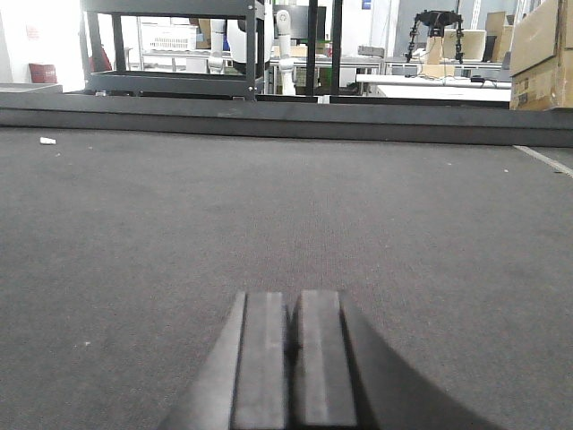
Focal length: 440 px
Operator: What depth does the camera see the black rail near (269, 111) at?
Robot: 100.0 centimeters.
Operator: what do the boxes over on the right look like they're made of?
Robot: they look like they're made of brown cardboard.
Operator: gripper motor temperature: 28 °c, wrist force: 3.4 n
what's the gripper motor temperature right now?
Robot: the gripper motor is at 28 °c.
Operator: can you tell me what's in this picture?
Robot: a gripper's dark fingers reach over a mostly empty dark grey surface, with a black frame, robot arms and some boxes in the background.
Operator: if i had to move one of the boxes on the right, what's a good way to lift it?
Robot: support it from underneath
